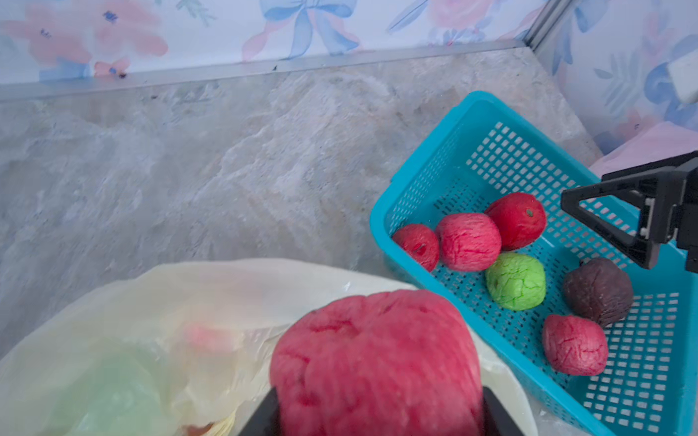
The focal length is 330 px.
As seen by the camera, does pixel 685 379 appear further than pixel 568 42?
No

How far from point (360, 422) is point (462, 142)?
42.3cm

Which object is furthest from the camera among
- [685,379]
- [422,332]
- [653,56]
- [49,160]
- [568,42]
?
[568,42]

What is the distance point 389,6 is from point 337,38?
9.4 cm

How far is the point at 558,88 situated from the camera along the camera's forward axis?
23.84 inches

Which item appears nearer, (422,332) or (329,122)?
(422,332)

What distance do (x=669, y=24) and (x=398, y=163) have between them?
0.493 meters

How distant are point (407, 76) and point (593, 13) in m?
0.388

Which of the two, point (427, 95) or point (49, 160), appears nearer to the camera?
point (49, 160)

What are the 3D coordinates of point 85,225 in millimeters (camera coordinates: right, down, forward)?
(-261, 7, 362)

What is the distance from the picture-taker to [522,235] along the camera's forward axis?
38.8cm

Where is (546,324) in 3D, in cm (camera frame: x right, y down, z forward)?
(23.4, 11.8, 37.2)

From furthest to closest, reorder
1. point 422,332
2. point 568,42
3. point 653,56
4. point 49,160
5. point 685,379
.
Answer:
point 568,42 → point 653,56 → point 49,160 → point 685,379 → point 422,332

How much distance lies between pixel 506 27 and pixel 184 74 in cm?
58.8

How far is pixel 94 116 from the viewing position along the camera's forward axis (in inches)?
16.15

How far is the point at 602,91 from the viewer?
0.588 m

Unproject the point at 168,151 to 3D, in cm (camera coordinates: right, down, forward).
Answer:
(-20.7, -7.3, 40.9)

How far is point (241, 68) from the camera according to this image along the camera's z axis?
47.7 centimetres

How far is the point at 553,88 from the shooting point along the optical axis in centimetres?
60.4

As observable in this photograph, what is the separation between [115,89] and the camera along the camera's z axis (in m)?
0.430

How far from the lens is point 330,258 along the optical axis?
393 millimetres

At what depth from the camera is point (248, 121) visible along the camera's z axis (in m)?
0.447

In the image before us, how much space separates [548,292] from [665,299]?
12.9 centimetres
